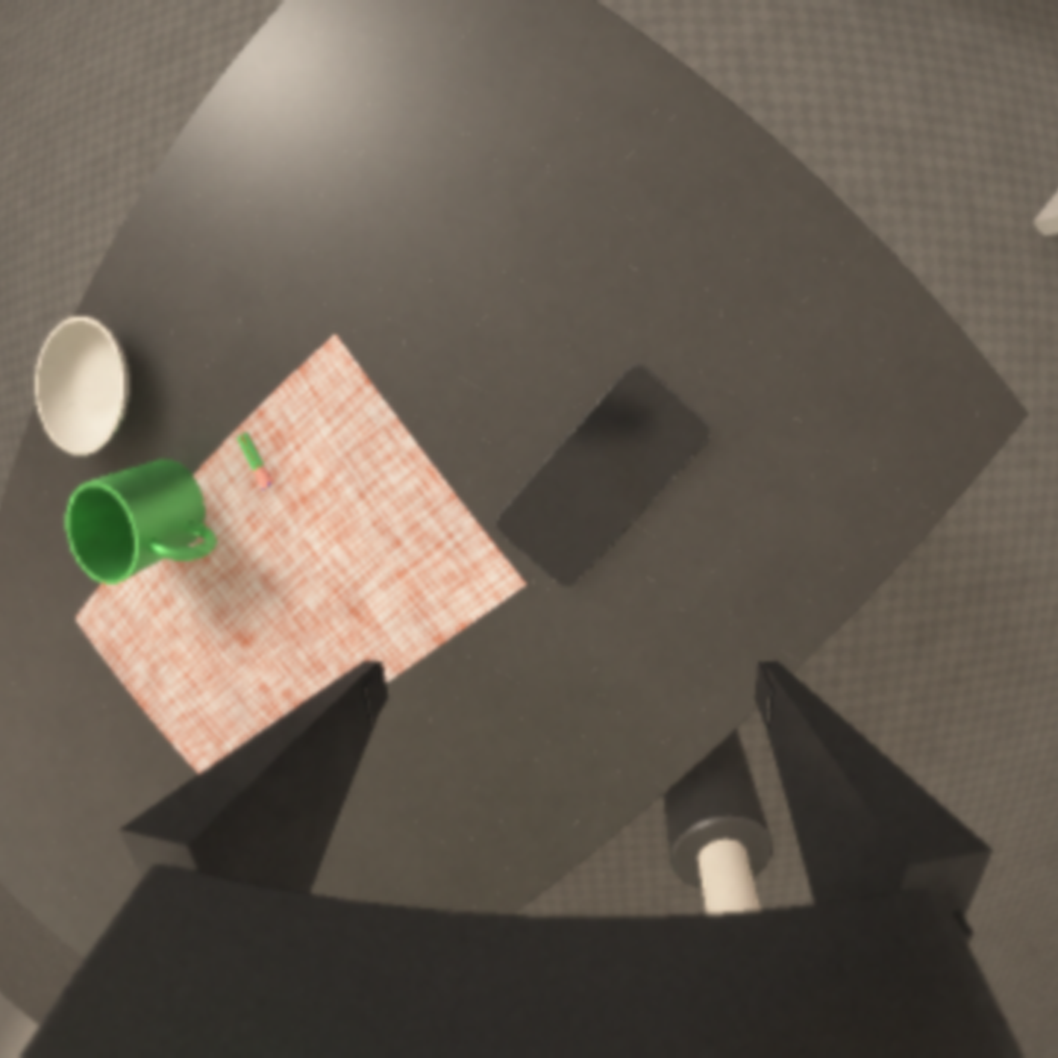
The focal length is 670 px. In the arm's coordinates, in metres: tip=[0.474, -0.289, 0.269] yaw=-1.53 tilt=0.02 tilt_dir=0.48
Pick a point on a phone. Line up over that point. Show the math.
Phone: pixel (603, 474)
Going straight down, the gripper lands at: (595, 473)
Gap right in the image ≈ 0.006 m
Gap up in the image ≈ -0.001 m
Image right, in the arm's axes = (cos(yaw), sin(yaw)) = (cos(-1.53), sin(-1.53)) = (0.041, -0.999)
Image up, in the arm's axes = (-sin(yaw), cos(yaw)) = (0.999, 0.041)
Move = gap right · image right + gap up · image up = 0.006 · (0.041, -0.999) + (-0.001) · (0.999, 0.041) = (-0.001, -0.006) m
Goal = tip + move = (0.474, -0.289) + (-0.001, -0.006) = (0.473, -0.295) m
Distance to move = √((-0.001)² + (-0.006)²) = 0.006 m
Lined up before the move (within 0.02 m)? 0.006 < 0.02, so yes
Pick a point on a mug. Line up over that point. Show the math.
Mug: pixel (154, 509)
Going straight down, the gripper lands at: (595, 473)
Gap right in the image ≈ -0.311 m
Gap up in the image ≈ -0.007 m
Image right, in the arm's axes = (cos(yaw), sin(yaw)) = (cos(-1.53), sin(-1.53)) = (0.041, -0.999)
Image up, in the arm's axes = (-sin(yaw), cos(yaw)) = (0.999, 0.041)
Move = gap right · image right + gap up · image up = -0.311 · (0.041, -0.999) + (-0.007) · (0.999, 0.041) = (-0.020, 0.310) m
Goal = tip + move = (0.474, -0.289) + (-0.020, 0.310) = (0.454, 0.021) m
Distance to move = √((-0.020)² + 0.310²) = 0.311 m
Lined up before the move (within 0.02 m)? 0.311 ≥ 0.02, so no
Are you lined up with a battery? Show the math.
Battery: pixel (254, 459)
Going straight down, the gripper lands at: (595, 473)
Gap right in the image ≈ -0.251 m
Gap up in the image ≈ 0.016 m
Image right, in the arm's axes = (cos(yaw), sin(yaw)) = (cos(-1.53), sin(-1.53)) = (0.041, -0.999)
Image up, in the arm's axes = (-sin(yaw), cos(yaw)) = (0.999, 0.041)
Move = gap right · image right + gap up · image up = -0.251 · (0.041, -0.999) + 0.016 · (0.999, 0.041) = (0.006, 0.251) m
Goal = tip + move = (0.474, -0.289) + (0.006, 0.251) = (0.480, -0.038) m
Distance to move = √(0.006² + 0.251²) = 0.251 m
Lined up (within 0.02 m)? 0.251 ≥ 0.02, so no
